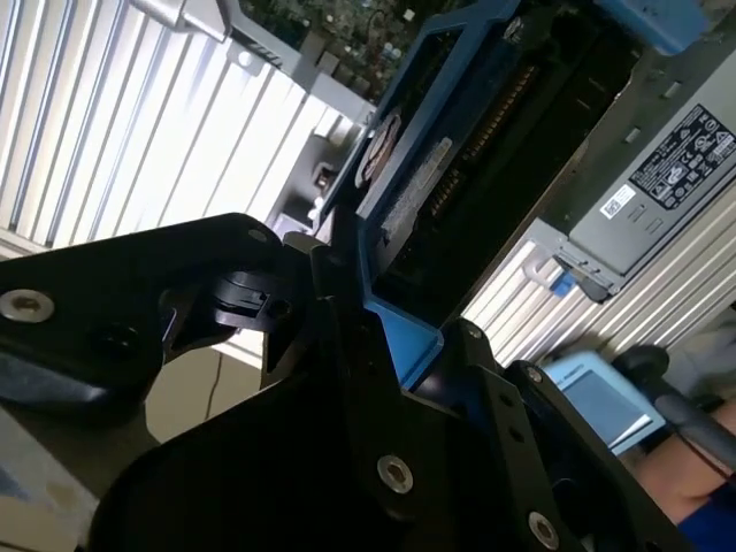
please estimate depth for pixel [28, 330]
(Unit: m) Maybe 0.059 m.
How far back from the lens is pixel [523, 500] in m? About 0.069 m from the camera.
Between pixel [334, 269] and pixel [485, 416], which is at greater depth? Pixel [334, 269] is further away.
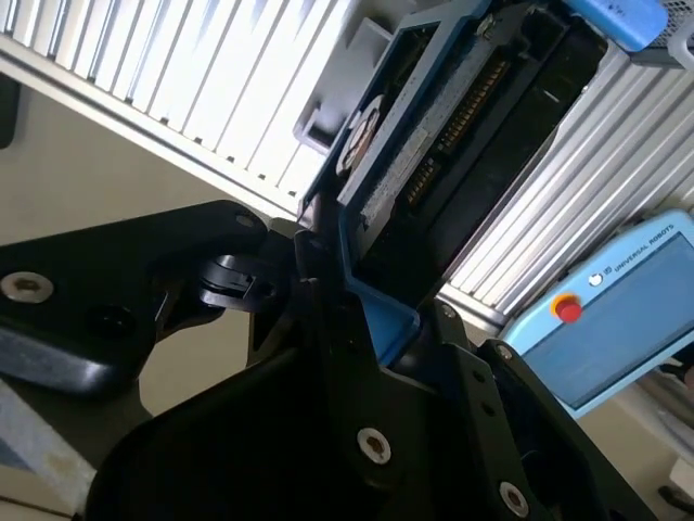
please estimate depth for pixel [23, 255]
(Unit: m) Maybe 0.068 m.
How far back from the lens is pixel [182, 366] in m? About 1.385 m from the camera.
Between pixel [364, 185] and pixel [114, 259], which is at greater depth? Pixel [364, 185] is further away.
